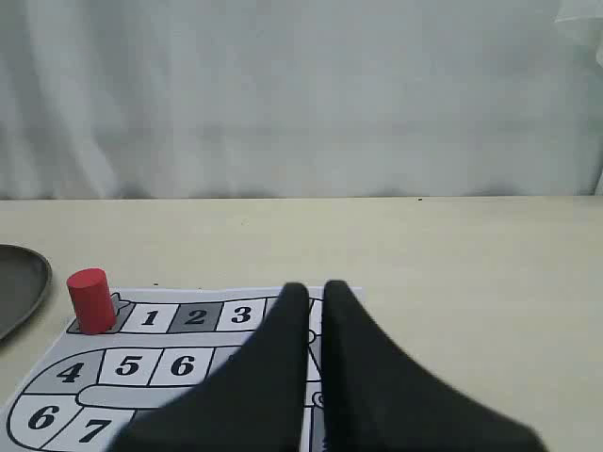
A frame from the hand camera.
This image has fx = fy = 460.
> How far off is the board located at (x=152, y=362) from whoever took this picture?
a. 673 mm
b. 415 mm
b. 415 mm
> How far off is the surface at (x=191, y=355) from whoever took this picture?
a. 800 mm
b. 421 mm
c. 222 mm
b. 421 mm
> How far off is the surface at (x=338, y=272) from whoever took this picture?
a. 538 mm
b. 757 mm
a. 538 mm
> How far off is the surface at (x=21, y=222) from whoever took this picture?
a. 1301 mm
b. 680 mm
b. 680 mm
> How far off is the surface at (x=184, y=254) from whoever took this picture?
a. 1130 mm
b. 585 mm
b. 585 mm
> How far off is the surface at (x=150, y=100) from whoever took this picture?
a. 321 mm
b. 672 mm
b. 672 mm
